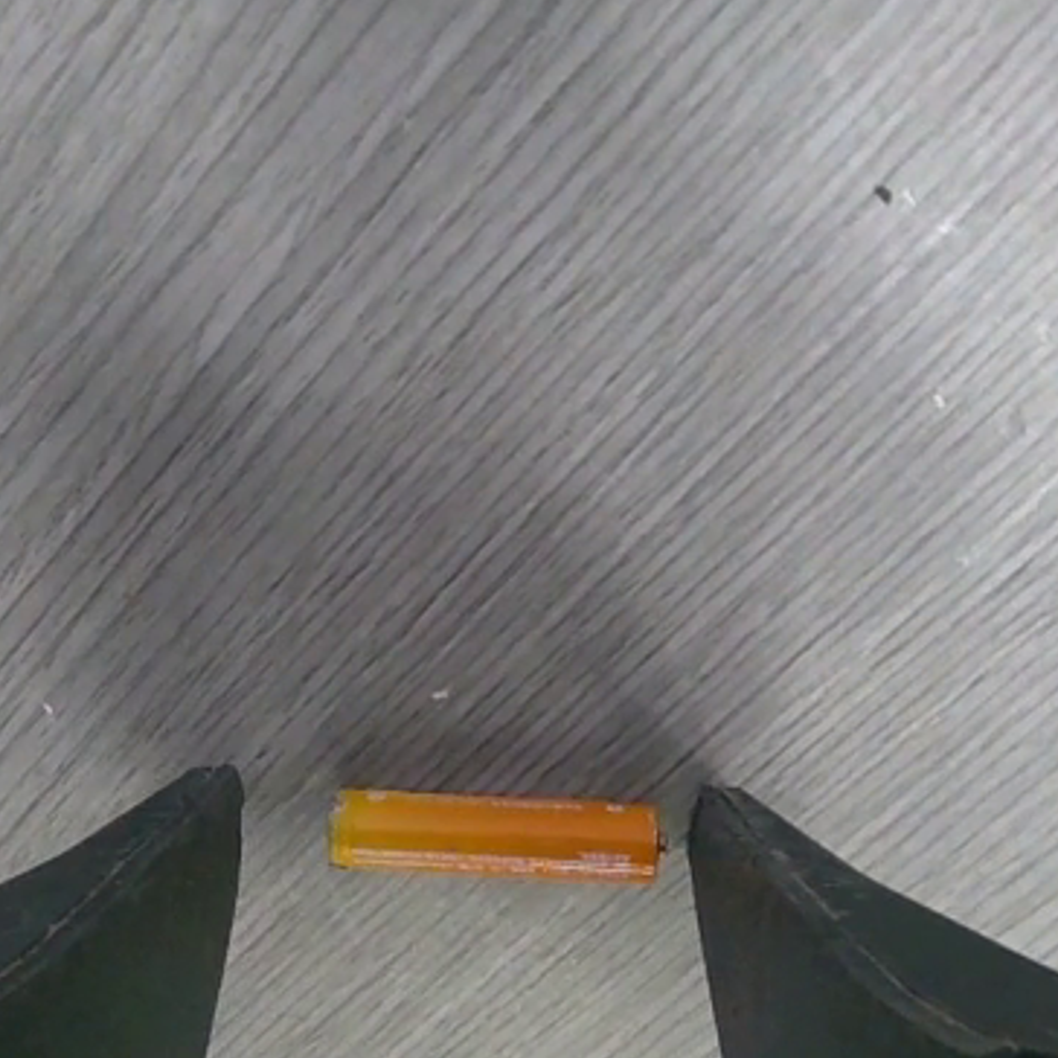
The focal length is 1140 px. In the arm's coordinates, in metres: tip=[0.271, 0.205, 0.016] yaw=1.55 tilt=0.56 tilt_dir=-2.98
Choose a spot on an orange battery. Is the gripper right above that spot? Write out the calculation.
Orange battery: at (585, 841)
Going straight down, the gripper lands at: (462, 810)
Gap right in the image: about 0.016 m
Gap up in the image: about -0.003 m
Image right, in the arm's axes = (cos(yaw), sin(yaw)) = (cos(1.55), sin(1.55)) = (0.021, 1.000)
Image up, in the arm's axes = (-sin(yaw), cos(yaw)) = (-1.000, 0.021)
Move = gap right * image right + gap up * image up = 0.016 * (0.021, 1.000) + (-0.003) * (-1.000, 0.021) = (0.003, 0.016) m
Target = tip + move = (0.271, 0.205) + (0.003, 0.016) = (0.274, 0.221) m
Distance to move = sqrt(0.003^2 + 0.016^2) = 0.016 m
Lined up (within 0.02 m)? 0.016 < 0.02, so yes
